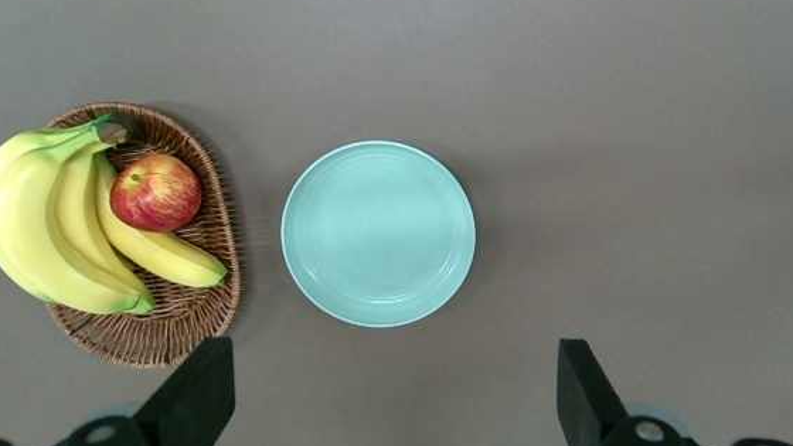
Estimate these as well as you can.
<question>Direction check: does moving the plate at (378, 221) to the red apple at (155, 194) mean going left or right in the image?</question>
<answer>left</answer>
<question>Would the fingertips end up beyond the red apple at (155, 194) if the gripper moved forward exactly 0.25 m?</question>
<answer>No</answer>
